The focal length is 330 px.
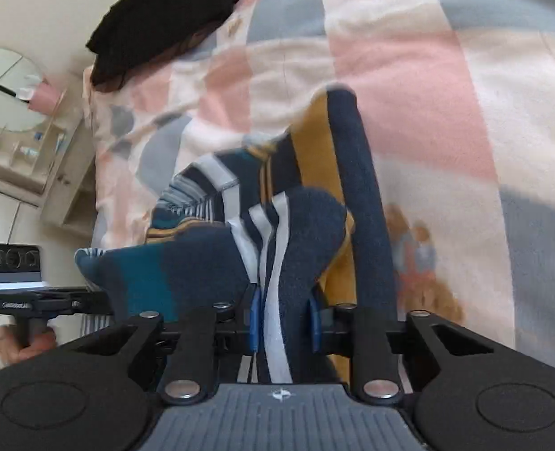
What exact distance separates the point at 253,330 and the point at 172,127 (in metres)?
0.425

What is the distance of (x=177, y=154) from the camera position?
417 mm

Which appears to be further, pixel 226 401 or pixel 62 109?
pixel 62 109

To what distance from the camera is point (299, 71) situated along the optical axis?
0.991 ft

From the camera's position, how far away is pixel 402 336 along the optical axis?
0.084 meters

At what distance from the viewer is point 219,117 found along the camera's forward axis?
392mm

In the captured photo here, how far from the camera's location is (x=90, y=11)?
975mm

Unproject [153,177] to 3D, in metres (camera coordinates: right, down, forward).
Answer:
(-0.172, -0.066, 0.443)

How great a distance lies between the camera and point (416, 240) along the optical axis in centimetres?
15.9

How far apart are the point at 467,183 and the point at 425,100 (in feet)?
0.229

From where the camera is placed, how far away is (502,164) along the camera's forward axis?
138 millimetres

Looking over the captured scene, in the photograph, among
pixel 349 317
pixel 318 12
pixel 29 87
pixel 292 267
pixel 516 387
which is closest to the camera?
pixel 516 387

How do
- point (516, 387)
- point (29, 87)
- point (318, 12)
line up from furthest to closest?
point (29, 87)
point (318, 12)
point (516, 387)

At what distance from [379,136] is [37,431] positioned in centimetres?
21.1

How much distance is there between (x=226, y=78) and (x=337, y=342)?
387mm

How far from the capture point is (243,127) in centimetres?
34.7

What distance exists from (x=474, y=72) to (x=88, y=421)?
9.39 inches

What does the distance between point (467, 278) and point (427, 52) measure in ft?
0.543

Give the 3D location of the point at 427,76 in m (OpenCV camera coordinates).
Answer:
(0.100, -0.099, 0.193)

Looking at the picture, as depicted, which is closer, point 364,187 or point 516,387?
point 516,387

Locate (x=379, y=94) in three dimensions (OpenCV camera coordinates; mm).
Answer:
(71, -91, 215)

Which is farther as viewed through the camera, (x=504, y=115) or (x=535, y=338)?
(x=504, y=115)

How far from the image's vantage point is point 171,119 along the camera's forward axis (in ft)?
1.568
